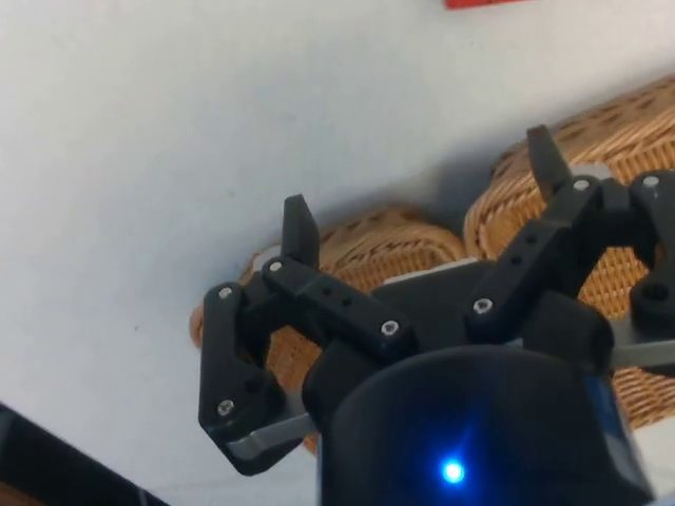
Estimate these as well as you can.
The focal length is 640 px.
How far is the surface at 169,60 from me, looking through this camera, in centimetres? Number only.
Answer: 36
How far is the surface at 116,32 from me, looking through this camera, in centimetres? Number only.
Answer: 35
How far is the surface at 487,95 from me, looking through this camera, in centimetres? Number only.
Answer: 38
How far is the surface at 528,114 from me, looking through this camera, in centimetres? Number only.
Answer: 39
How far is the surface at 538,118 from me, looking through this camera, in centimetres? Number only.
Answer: 39
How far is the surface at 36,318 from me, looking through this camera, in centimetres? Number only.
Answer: 52
